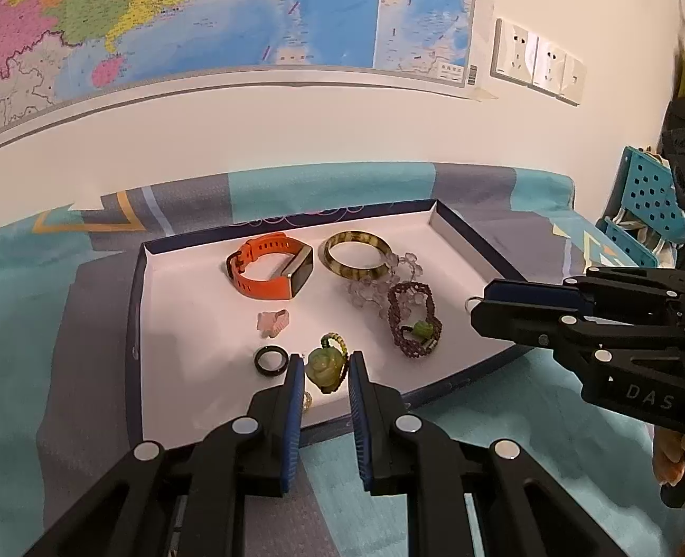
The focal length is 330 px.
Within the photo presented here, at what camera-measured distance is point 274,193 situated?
334 millimetres

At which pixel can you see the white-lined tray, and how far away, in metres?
(195, 320), 0.218 metres

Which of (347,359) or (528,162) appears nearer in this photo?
(347,359)

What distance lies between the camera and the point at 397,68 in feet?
1.021

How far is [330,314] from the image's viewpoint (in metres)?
0.237

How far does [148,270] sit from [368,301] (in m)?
0.183

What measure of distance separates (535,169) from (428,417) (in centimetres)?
50.0

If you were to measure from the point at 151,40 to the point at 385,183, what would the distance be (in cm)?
30.5

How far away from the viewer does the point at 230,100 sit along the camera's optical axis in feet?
0.899

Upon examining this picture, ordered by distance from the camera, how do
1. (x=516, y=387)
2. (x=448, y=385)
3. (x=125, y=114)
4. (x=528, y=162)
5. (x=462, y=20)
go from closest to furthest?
(x=448, y=385) → (x=516, y=387) → (x=125, y=114) → (x=462, y=20) → (x=528, y=162)

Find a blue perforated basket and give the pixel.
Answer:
(649, 193)

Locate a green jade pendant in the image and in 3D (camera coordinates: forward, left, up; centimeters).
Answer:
[324,371], at (12.3, 0.7, -3.6)

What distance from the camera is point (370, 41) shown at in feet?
0.920

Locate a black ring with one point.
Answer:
(271, 361)

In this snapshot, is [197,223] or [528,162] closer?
[197,223]

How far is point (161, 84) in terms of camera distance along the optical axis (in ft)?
0.770

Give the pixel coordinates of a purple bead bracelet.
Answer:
[414, 320]

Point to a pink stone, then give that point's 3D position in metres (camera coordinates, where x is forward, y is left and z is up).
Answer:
(274,323), at (0.215, 0.046, -0.030)

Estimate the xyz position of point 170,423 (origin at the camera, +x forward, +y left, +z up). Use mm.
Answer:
(157, 99, -85)

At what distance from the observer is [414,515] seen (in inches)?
2.10

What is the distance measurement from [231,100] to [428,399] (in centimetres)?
31.2

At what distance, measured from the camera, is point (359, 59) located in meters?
0.292

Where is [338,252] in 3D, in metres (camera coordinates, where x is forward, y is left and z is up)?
(0.294, 0.003, 0.023)
